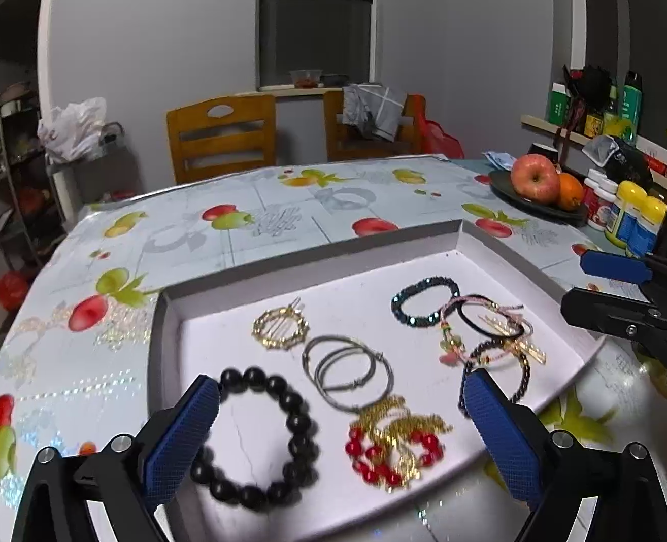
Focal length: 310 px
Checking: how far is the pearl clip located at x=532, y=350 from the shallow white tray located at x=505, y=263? 9.4 cm.
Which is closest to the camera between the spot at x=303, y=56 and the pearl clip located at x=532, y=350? The pearl clip located at x=532, y=350.
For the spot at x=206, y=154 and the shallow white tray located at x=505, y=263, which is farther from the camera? The spot at x=206, y=154.
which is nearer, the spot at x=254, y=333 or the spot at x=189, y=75 The spot at x=254, y=333.
